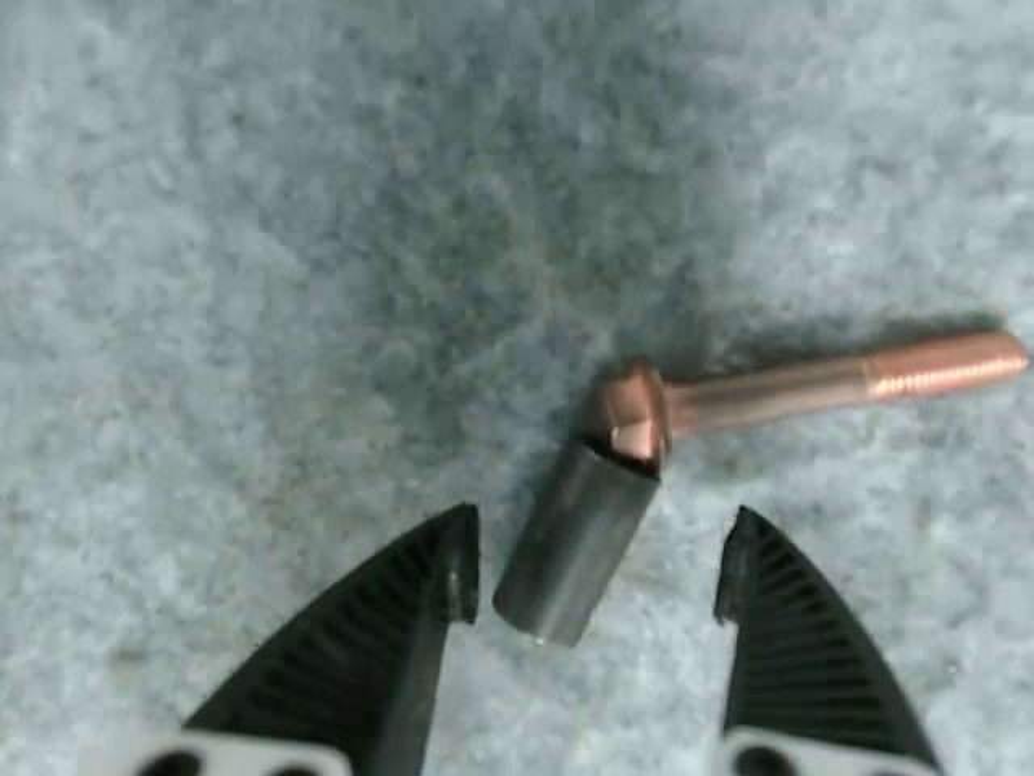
In camera terms, the target is the copper bolt seen at [648, 411]: what left/right, up/down and forward/back move should the matte black tubular sleeve seen at [593, 501] make to get there? Report lengths in millimetres.
=> right 9 mm; up 15 mm; back 4 mm
Is the matte black tubular sleeve seen at [593, 501] too wide for a 40 mm grip? Answer yes or no.
=> no
